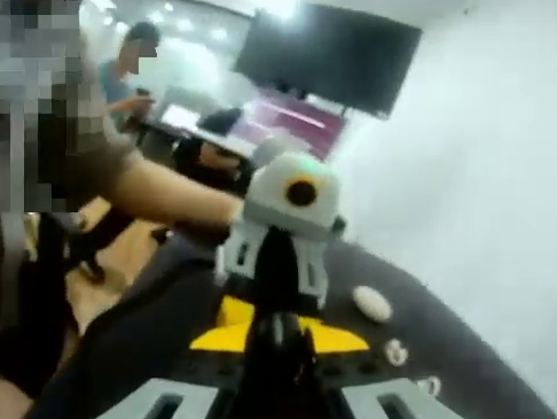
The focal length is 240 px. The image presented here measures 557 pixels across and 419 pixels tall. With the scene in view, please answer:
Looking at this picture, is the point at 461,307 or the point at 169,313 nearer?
the point at 169,313

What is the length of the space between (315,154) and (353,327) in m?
0.577

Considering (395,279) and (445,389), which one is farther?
(395,279)

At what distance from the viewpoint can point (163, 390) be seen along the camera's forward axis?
5.0 cm

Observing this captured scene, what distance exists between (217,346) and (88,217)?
1894mm

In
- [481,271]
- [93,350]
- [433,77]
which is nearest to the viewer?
[93,350]

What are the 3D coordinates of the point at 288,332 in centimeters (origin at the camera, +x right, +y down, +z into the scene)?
(0.5, 5.8, 10.5)

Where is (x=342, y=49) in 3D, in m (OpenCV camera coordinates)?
(0.202, -0.513, 0.641)

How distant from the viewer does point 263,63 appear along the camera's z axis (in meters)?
0.780

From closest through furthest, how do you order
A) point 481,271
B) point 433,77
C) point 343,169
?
point 481,271 → point 433,77 → point 343,169

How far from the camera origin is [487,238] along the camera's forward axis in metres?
0.510

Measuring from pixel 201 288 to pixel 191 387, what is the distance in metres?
0.139

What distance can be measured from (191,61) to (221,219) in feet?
9.022

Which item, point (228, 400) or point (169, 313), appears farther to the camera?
point (169, 313)

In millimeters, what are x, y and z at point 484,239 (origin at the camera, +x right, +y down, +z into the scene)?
(604, 84, 522)

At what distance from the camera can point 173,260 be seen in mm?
207

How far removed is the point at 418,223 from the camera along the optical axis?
0.849m

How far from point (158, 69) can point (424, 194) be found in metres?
2.868

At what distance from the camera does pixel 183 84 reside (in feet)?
7.554

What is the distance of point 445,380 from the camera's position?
0.175m

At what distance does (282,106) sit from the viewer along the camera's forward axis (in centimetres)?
80.3

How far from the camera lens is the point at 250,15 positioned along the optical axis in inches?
84.25

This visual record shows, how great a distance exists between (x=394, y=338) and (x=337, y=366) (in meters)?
0.238
